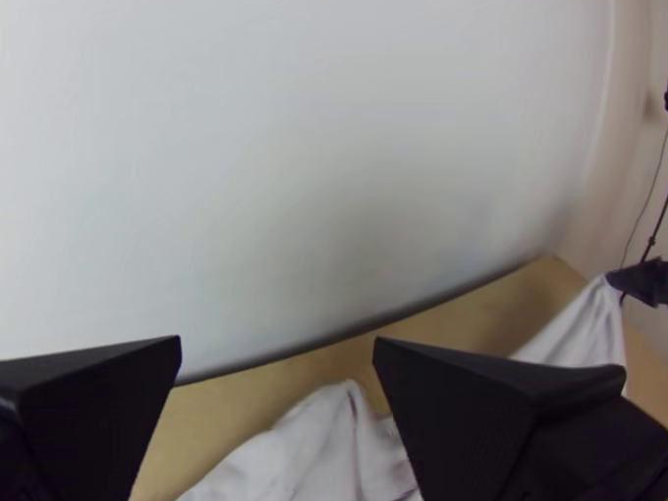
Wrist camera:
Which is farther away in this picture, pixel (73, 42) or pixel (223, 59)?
Pixel (223, 59).

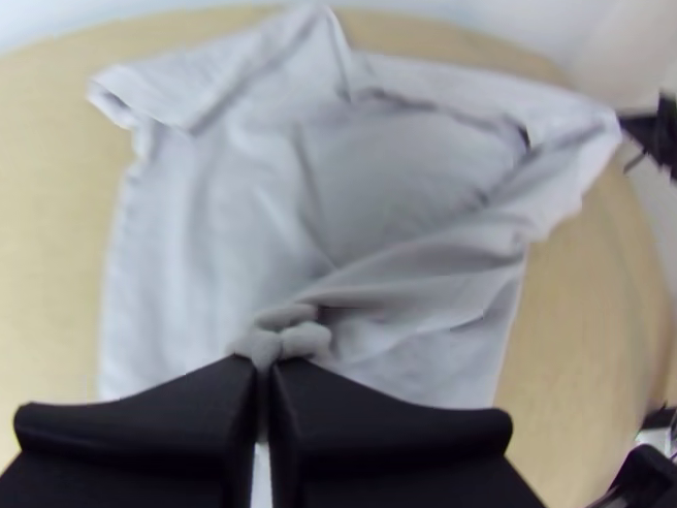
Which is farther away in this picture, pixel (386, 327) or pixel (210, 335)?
Pixel (386, 327).

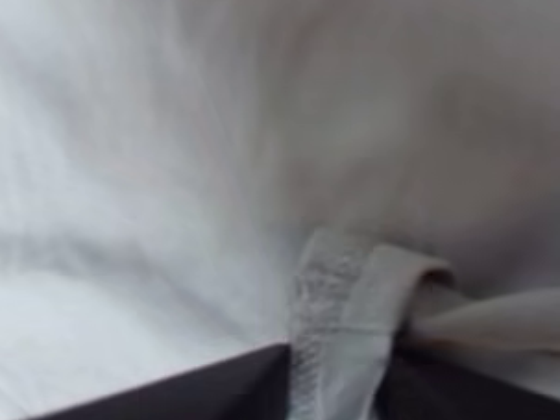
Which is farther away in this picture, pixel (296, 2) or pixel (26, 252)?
Pixel (26, 252).

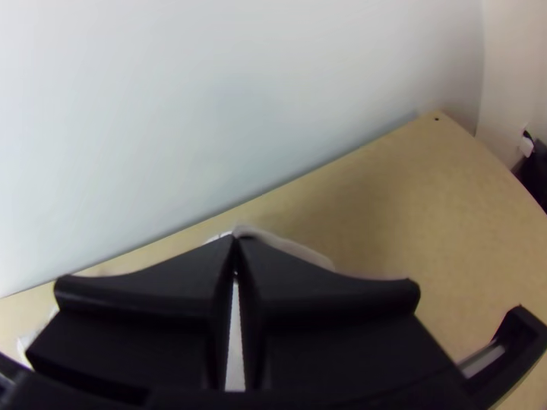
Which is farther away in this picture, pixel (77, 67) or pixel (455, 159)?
Pixel (455, 159).

